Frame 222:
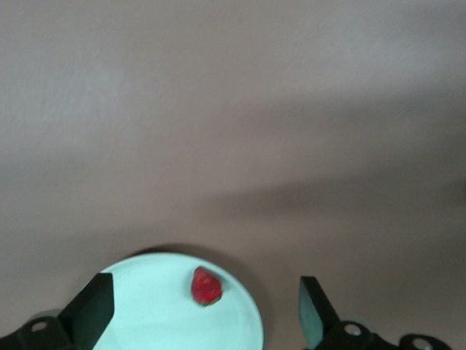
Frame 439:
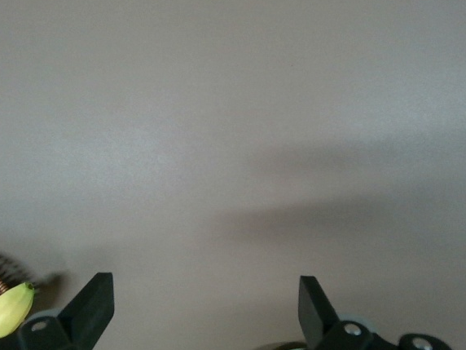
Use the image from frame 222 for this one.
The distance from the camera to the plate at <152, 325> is 33.3 centimeters.
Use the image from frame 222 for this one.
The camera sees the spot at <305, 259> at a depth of 33.1 centimeters.
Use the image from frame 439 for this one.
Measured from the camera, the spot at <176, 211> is 37.7 centimeters away.
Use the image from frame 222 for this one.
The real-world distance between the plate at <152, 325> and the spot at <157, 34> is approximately 29.0 centimeters.
